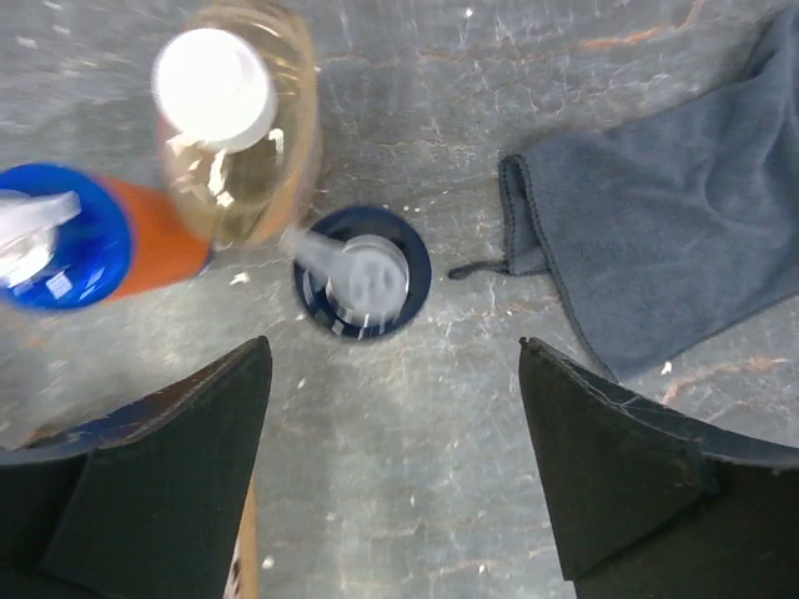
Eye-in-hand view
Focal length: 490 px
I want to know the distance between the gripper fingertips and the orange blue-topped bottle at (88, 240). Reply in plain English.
Straight-line range from the fingertips to the orange blue-topped bottle at (88, 240): 0.121 metres.
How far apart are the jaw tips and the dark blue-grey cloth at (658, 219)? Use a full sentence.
The distance from the fingertips to the dark blue-grey cloth at (658, 219) is 0.270 metres.
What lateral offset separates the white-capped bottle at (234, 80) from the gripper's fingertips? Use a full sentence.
The left/right gap between the gripper fingers and the white-capped bottle at (234, 80) measures 0.043 metres to the left.
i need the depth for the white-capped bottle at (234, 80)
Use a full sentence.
The estimated depth of the white-capped bottle at (234, 80) from the camera is 0.133 metres.
